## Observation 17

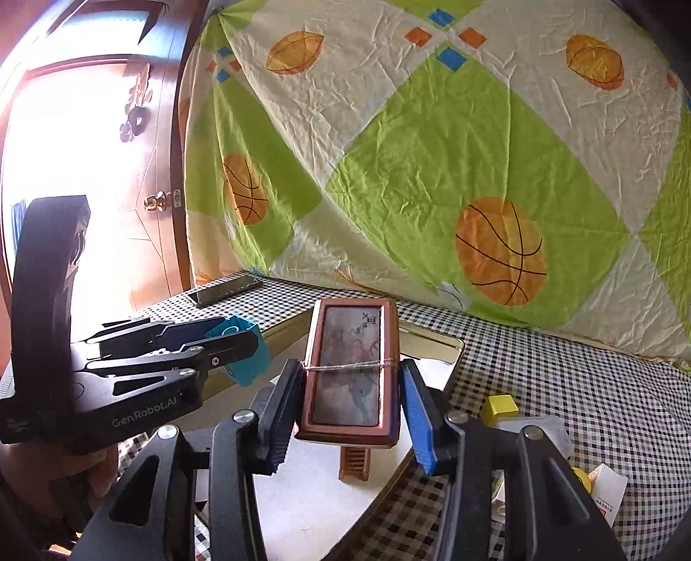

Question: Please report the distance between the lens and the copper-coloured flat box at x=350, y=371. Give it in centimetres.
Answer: Maybe 10.9 centimetres.

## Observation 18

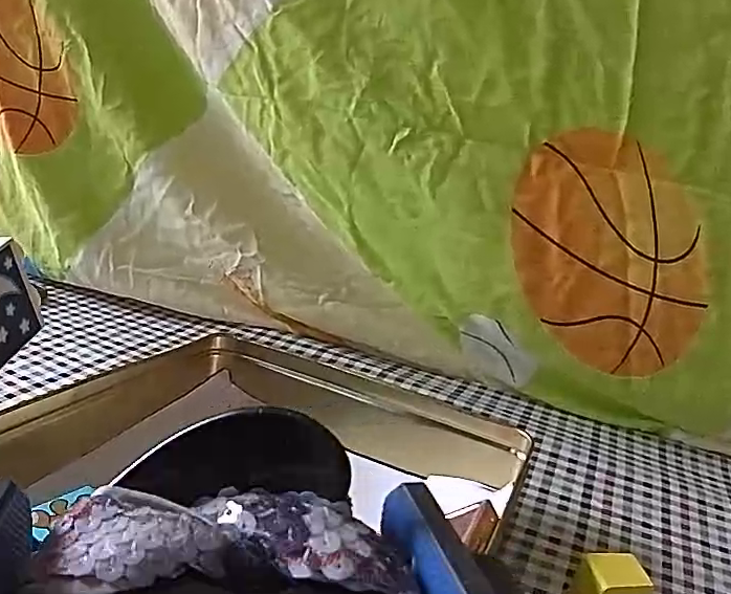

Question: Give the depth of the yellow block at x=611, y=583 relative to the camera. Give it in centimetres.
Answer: Its depth is about 24.2 centimetres.

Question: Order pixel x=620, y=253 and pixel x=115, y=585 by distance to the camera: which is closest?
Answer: Looks like pixel x=115, y=585.

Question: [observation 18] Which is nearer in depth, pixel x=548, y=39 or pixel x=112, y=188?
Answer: Pixel x=548, y=39 is nearer the lens.

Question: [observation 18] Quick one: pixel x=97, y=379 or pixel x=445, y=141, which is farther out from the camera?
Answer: It's pixel x=445, y=141.

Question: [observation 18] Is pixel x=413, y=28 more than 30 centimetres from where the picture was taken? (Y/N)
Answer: Y

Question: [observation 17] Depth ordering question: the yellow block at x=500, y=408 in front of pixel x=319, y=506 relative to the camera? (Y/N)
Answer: N

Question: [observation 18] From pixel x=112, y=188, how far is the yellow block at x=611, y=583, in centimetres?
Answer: I'd say 48.0 centimetres.

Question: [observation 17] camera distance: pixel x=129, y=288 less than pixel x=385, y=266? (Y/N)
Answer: N

